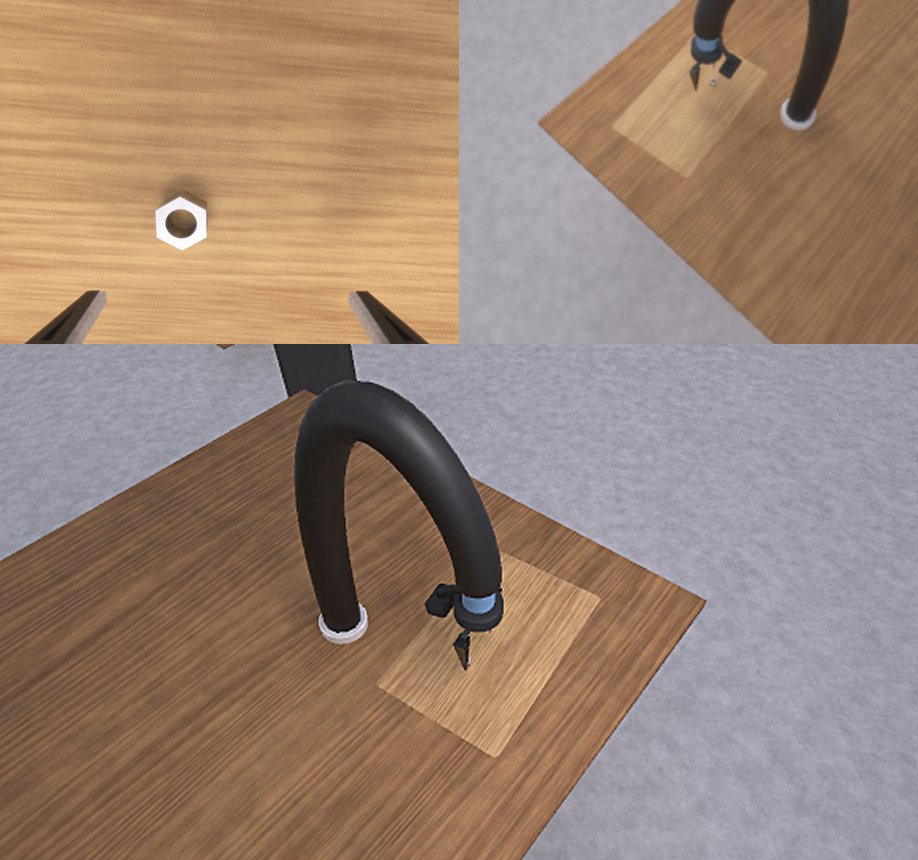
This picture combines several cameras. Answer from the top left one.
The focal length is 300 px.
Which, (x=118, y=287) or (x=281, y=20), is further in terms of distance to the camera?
(x=118, y=287)

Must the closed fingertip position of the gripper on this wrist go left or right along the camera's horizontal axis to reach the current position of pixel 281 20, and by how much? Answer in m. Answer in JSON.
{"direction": "right", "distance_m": 0.020}

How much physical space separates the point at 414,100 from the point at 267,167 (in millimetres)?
63

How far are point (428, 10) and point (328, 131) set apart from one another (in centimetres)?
5.5

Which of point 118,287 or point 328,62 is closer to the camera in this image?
point 328,62

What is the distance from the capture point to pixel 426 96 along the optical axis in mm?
116

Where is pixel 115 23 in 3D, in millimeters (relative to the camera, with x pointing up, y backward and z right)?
(54, -108, -41)

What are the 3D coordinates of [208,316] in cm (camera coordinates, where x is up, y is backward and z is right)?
(-6.7, -13.8, -1.0)

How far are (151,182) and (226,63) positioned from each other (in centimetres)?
5.6

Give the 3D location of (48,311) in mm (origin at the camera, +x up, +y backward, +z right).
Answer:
(-64, -136, -83)

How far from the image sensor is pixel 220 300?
0.14 m

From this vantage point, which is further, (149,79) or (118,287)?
(118,287)

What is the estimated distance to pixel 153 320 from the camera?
138 millimetres

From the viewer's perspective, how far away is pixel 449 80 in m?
0.11

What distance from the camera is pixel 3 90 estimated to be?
0.370 ft

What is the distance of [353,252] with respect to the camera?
131 millimetres

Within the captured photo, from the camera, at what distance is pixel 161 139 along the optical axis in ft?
0.39

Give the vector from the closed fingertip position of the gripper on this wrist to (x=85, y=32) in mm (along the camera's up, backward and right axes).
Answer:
(93, -9, -52)

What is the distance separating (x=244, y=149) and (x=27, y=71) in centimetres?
8.7

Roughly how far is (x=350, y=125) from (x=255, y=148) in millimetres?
39

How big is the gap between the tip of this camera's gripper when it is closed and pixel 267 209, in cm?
4.0

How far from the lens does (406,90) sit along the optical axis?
11.5 centimetres

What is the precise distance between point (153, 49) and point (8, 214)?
91 mm

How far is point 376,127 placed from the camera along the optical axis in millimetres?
118
